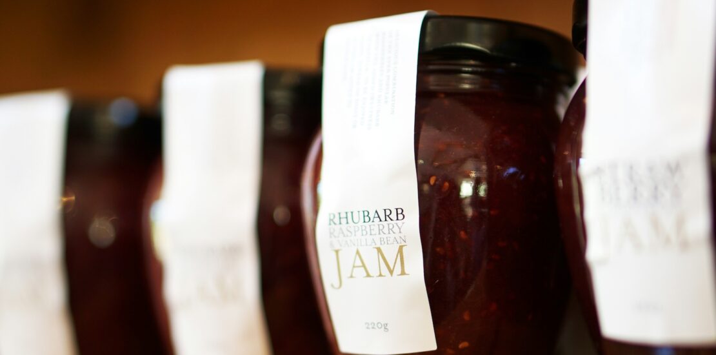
How far does the camera sit from the jar neck located at (490, 79)? Answer: I'd estimate 27.8 centimetres.
What's the depth of the black screw-top lid located at (498, 42) in this frame? Answer: It's roughly 27.3 centimetres from the lens.
How far back from the lens is the point at (635, 197)? Answer: Around 22.9 centimetres.
the point at (618, 111) vs the point at (40, 223), which is further away Answer: The point at (40, 223), I'd say.
